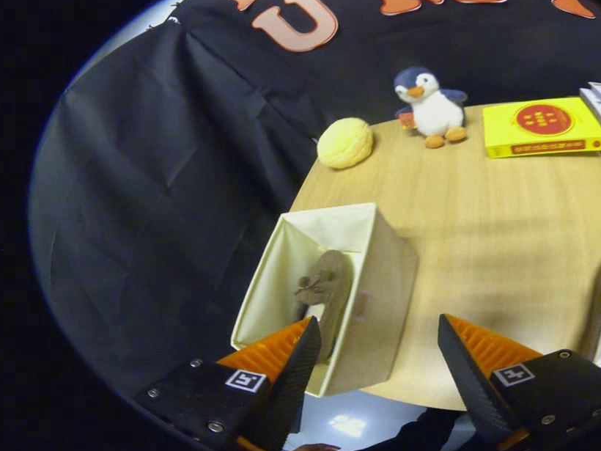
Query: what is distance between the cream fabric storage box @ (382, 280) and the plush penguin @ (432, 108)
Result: about 0.444 m
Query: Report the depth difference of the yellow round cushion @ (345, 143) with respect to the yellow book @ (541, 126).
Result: about 0.337 m
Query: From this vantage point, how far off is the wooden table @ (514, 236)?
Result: about 0.260 m
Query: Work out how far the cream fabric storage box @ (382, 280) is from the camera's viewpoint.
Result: about 0.267 m
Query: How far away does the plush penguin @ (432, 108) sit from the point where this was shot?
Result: about 0.413 m
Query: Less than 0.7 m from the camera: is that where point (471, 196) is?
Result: yes
